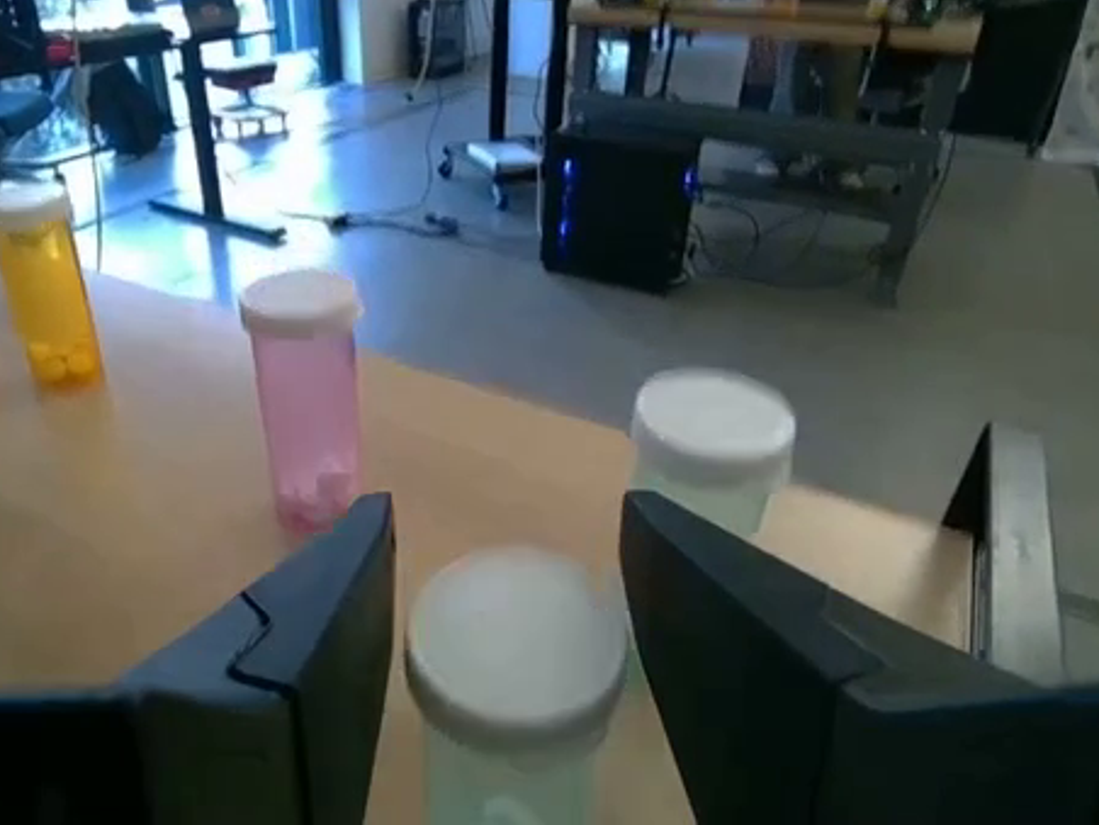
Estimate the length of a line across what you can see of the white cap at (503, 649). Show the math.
Real size: about 2.5 cm
Endpoints: (407, 649), (626, 649)
Size in pixels = 626 - 407 = 219 px
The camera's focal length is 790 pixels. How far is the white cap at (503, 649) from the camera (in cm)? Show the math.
Distance from the camera = focal length * real size / size in pixels = 790 * 2.5 / 219 = 9.0 cm
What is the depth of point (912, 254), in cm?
304.5
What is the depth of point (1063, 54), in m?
3.77
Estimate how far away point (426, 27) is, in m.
5.17
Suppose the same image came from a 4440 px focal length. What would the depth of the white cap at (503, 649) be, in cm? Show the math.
Distance from the camera = focal length * real size / size in pixels = 4440 * 2.5 / 219 = 50.7 cm
